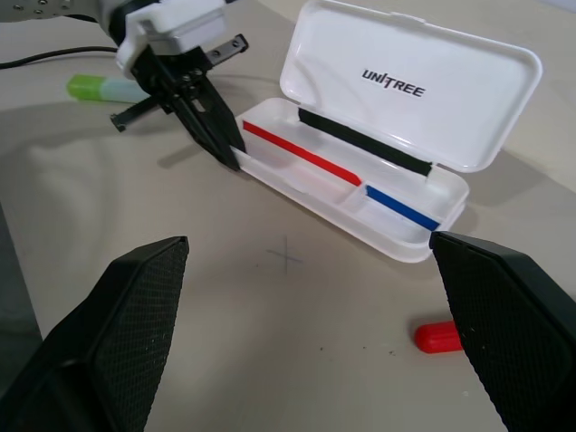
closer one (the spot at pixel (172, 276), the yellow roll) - yellow roll not found
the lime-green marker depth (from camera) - 35 centimetres
